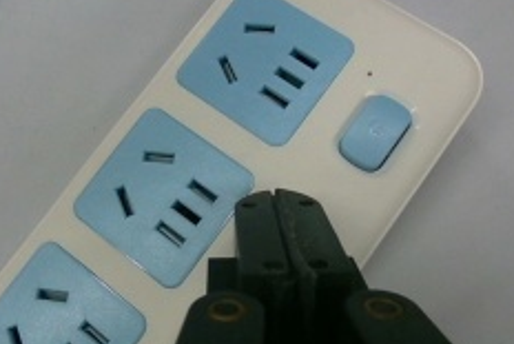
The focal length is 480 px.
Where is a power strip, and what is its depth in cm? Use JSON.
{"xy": [311, 94], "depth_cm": 11.9}
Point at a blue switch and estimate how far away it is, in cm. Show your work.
Pixel: (379, 125)
Edge pixels: (354, 162), (394, 101)
Apparent size = sqrt((394 - 354)^2 + (162 - 101)^2) = 73 px
Physical size ≈ 1.8 cm
Depth = focal length * physical size / apparent size = 480 * 1.8 / 73 = 11.8 cm
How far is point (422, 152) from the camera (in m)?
0.113
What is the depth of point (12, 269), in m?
0.118
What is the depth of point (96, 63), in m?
0.163
